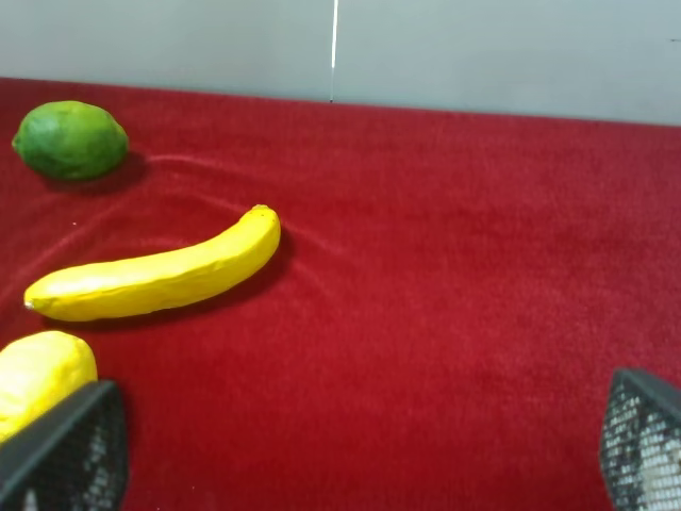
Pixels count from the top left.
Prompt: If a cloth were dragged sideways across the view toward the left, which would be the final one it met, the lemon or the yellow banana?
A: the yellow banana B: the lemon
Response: B: the lemon

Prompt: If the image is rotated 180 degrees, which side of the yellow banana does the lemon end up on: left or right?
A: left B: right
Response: B: right

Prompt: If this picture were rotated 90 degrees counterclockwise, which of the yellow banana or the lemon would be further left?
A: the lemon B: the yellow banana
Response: B: the yellow banana

